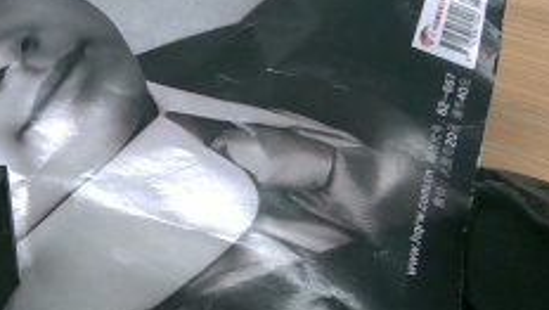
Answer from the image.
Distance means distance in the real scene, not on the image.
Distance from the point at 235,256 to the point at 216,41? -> 0.063 m
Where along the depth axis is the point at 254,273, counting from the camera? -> 0.077 m
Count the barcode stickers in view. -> One barcode sticker.
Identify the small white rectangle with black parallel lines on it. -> It is a barcode label.
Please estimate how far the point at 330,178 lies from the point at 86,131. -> 0.045 m
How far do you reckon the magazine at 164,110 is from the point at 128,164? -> 0.014 m
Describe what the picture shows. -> A glossy magazine with a black-and-white photo of a person in a white-collared shirt, a tie and a dark jacket lies on a wooden surface, with some black material beside it.
